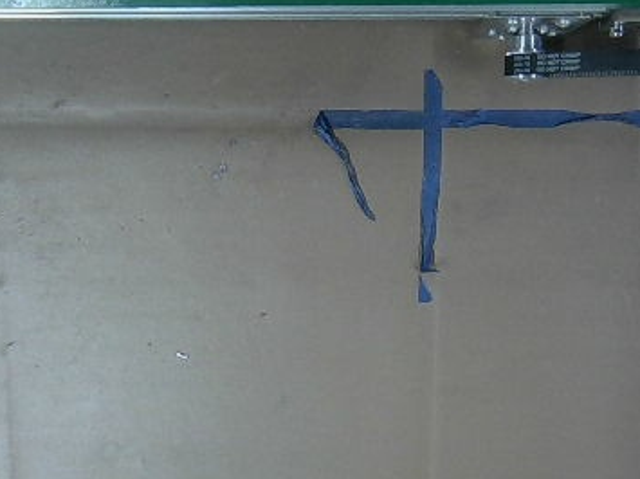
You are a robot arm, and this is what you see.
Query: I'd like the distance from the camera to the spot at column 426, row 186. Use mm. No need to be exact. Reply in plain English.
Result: The z-distance from the camera to the spot at column 426, row 186 is 465 millimetres.
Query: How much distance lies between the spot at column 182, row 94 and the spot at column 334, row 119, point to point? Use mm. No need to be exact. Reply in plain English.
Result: The distance of the spot at column 182, row 94 from the spot at column 334, row 119 is about 84 millimetres.
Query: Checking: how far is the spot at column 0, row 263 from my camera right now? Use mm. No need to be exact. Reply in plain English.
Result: Judging by eye, the spot at column 0, row 263 is 477 millimetres from the camera.
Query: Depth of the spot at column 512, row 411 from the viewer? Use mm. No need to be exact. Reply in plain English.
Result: The distance between the camera and the spot at column 512, row 411 comes out to 473 millimetres.
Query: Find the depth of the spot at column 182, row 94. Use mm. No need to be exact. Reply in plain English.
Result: The estimated depth of the spot at column 182, row 94 from the camera is 466 millimetres.
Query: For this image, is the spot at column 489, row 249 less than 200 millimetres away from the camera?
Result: No.
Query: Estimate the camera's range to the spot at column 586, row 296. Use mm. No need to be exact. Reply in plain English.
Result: The z-distance from the camera to the spot at column 586, row 296 is 466 millimetres.
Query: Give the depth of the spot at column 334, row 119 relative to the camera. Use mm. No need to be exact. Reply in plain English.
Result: From where the picture was taken, the spot at column 334, row 119 is about 464 millimetres away.
